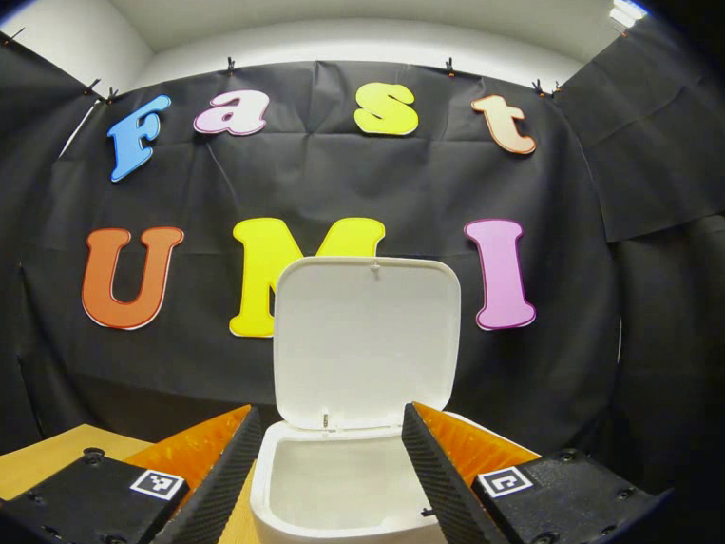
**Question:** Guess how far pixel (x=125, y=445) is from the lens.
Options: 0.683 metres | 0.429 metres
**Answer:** 0.429 metres

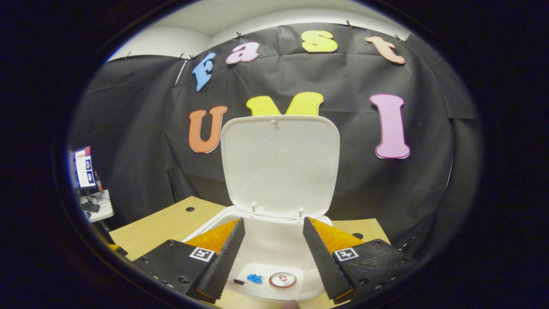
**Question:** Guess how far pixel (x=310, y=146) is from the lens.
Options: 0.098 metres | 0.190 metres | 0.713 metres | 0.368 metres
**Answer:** 0.190 metres

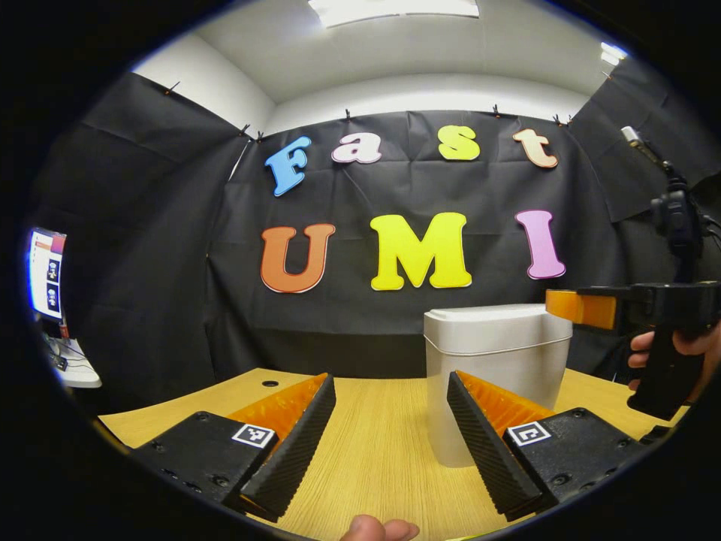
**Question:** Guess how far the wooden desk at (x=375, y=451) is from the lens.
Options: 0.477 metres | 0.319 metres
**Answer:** 0.319 metres

